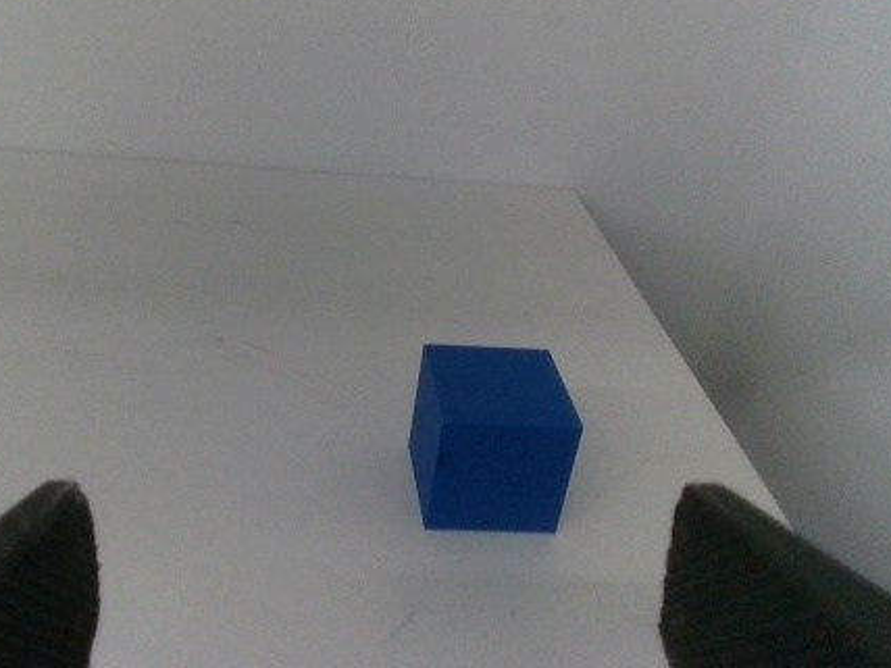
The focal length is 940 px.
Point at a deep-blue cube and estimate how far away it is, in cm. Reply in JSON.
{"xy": [496, 427], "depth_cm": 32.1}
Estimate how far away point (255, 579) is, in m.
0.315
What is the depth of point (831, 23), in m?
0.586
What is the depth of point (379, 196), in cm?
61.9
